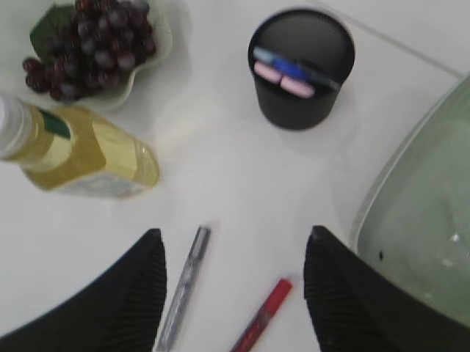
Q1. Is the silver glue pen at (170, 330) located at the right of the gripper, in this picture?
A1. No

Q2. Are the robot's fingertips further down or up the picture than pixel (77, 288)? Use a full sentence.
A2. In the picture, the robot's fingertips appear further up.

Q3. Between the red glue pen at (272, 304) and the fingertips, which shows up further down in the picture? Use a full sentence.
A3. In the picture, the red glue pen at (272, 304) appears further down.

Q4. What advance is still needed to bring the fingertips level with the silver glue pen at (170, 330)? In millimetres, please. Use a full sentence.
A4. Projected onto the approach axis, the distance from the fingertips to the silver glue pen at (170, 330) comes to 146 mm.

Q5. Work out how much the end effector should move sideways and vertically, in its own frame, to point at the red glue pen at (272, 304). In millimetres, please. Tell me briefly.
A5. The gripper should go 38 mm right and 182 mm down.

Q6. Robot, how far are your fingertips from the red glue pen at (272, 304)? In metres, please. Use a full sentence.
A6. From the end effector fingertips to the red glue pen at (272, 304) it is 0.237 m.

